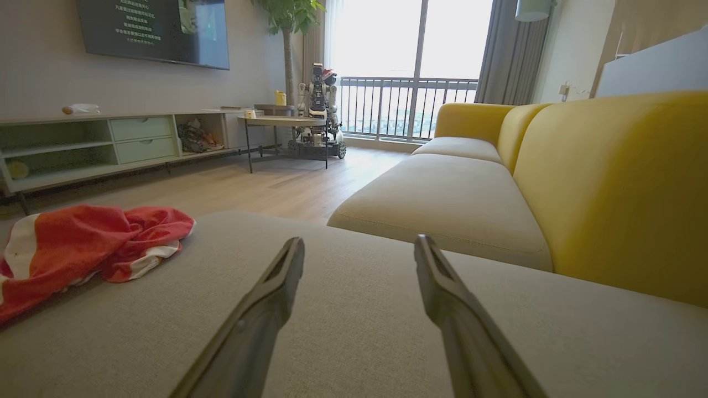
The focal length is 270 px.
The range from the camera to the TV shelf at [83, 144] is 161.1 cm.
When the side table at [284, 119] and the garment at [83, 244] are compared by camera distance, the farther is the side table.
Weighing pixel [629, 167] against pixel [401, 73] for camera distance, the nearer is pixel [629, 167].
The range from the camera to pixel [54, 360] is 26.4 cm.
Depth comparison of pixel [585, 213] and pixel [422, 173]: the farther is pixel [422, 173].
